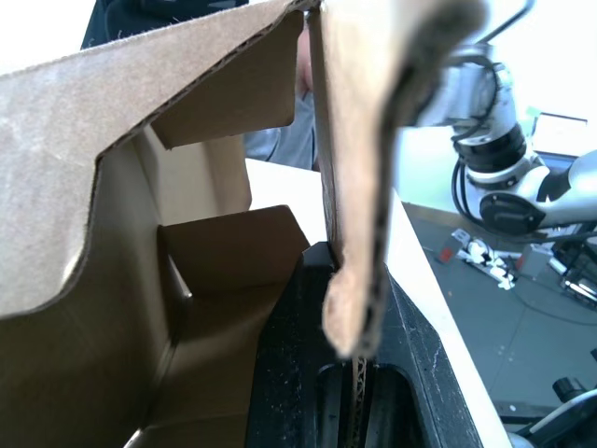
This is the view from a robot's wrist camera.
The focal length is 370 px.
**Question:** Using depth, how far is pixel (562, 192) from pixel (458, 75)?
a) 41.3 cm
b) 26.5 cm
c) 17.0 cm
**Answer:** c)

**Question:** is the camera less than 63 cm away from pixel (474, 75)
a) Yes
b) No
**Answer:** a)

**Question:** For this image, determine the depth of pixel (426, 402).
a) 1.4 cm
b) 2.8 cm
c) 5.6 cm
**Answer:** c)

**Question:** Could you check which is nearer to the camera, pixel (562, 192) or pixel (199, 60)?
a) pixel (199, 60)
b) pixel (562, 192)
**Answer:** a)

